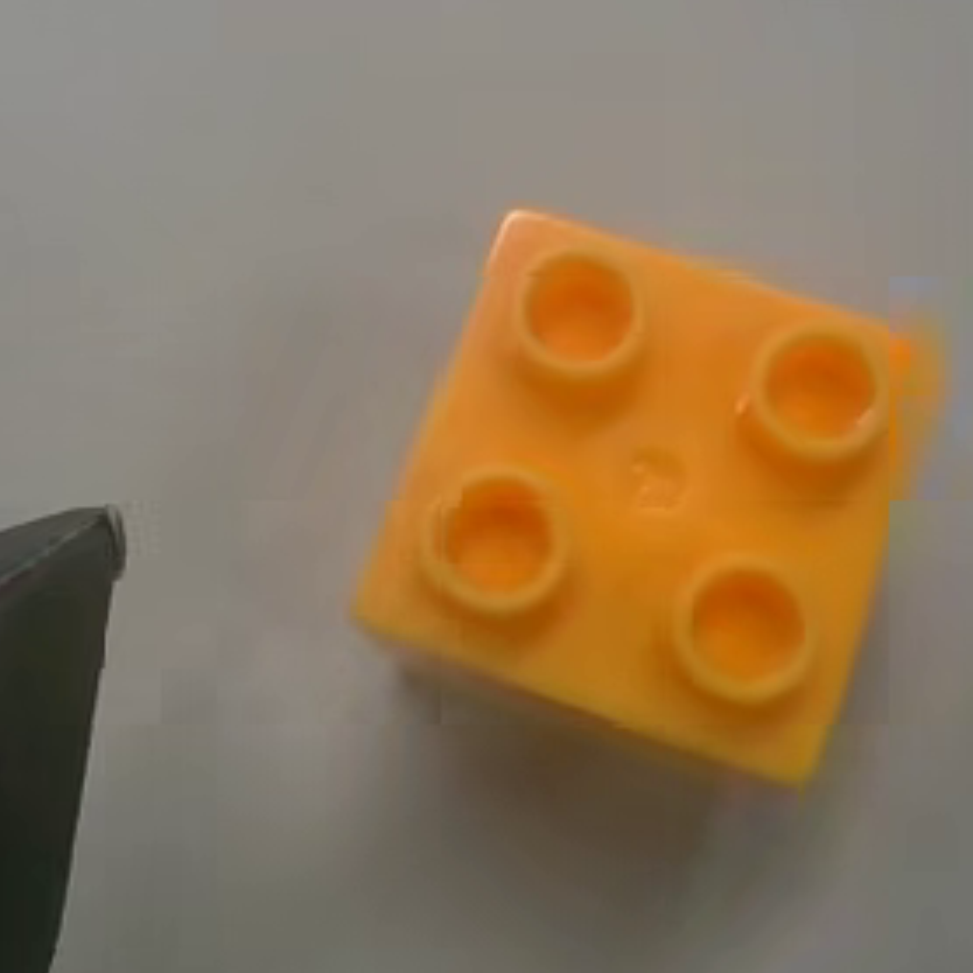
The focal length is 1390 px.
2 inches of clearance, enough for the orange-yellow cube near <638, 512>? Write 1 for yes and 0 for no.
1
